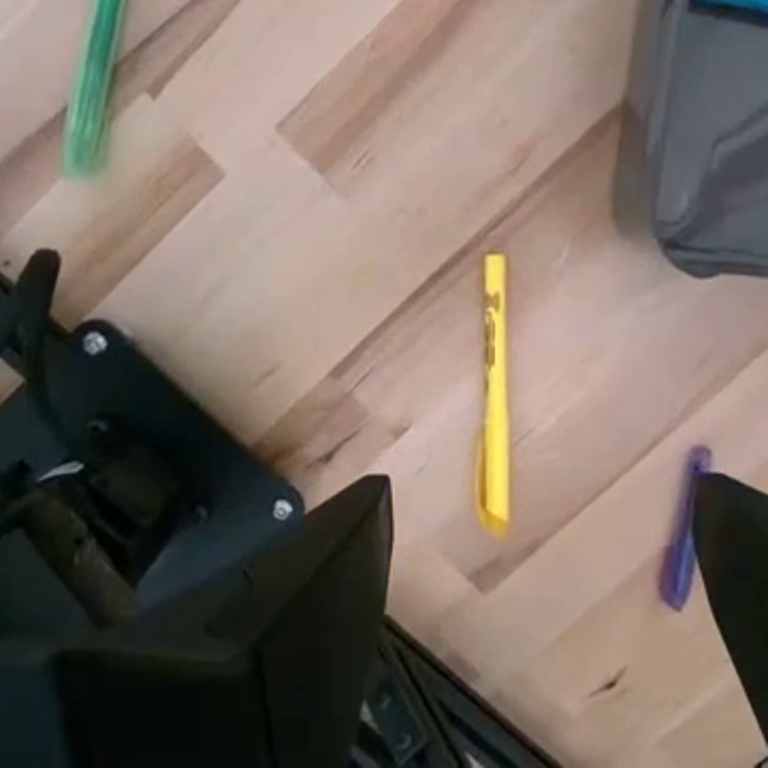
(1) Asked which side of the purple marker at pixel (677, 562) the yellow marker at pixel (491, 451) is on, which answer would be a lie, right or left?
Solution: right
(2) If a push sent the yellow marker at pixel (491, 451) sliding away from the purple marker at pixel (677, 562), which direction would it head from the camera's viewpoint, right or left?
Solution: left
